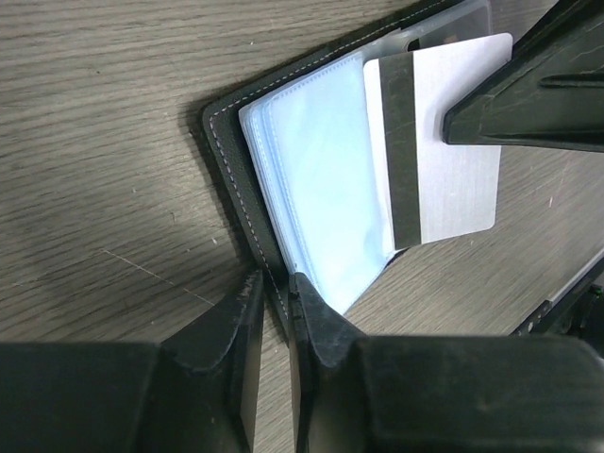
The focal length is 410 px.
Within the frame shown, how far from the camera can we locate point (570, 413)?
31 mm

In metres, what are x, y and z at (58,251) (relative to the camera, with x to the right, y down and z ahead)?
(-0.065, 0.007, 0.105)

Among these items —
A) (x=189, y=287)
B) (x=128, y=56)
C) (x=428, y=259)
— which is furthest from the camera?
(x=428, y=259)

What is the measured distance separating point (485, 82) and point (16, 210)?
0.160m

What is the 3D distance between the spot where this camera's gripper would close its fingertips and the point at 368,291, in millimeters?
66

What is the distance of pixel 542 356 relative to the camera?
0.034 metres

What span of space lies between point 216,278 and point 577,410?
0.394ft

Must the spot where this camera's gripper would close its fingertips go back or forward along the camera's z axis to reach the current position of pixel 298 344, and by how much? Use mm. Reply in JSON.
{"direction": "back", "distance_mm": 64}

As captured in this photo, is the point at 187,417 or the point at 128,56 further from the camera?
the point at 128,56

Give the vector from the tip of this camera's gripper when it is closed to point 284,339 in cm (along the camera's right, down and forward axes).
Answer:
(0.3, 2.8, 2.0)

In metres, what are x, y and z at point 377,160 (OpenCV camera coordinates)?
(0.030, -0.026, 0.167)

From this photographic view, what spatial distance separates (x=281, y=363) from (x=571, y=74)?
15.4 centimetres

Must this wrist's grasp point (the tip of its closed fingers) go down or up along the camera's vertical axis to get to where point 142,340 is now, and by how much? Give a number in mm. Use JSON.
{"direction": "down", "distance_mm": 18}

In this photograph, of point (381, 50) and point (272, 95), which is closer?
point (272, 95)

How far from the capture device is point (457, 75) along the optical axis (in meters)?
0.157

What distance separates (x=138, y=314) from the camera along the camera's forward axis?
124mm

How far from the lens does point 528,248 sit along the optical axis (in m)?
0.312

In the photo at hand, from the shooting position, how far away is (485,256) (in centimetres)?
26.8

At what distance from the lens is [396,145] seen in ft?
0.548

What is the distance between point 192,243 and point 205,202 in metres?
0.014

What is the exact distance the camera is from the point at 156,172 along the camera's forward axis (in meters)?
0.118

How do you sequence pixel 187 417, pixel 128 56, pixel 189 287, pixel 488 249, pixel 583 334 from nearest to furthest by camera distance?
pixel 187 417
pixel 128 56
pixel 189 287
pixel 488 249
pixel 583 334

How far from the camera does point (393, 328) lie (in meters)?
0.219

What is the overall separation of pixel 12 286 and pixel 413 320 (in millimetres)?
192

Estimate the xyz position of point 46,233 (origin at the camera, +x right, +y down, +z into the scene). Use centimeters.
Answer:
(-6.7, 0.2, 10.3)

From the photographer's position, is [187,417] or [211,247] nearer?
[187,417]

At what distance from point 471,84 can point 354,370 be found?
15.1 centimetres
